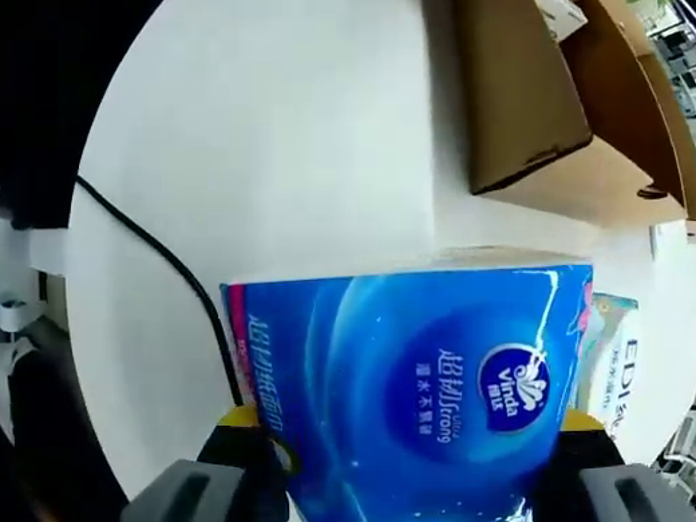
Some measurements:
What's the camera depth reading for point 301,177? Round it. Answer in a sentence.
The depth of point 301,177 is 18 cm.

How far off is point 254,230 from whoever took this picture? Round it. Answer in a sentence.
Point 254,230 appears at a camera distance of 17 cm.

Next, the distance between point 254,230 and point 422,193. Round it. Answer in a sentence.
A string stretched from point 254,230 to point 422,193 would measure 12 cm.

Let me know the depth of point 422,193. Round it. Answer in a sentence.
In camera coordinates, point 422,193 has a depth of 19 cm.

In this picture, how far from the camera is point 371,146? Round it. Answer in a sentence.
The camera sees point 371,146 at a depth of 19 cm.

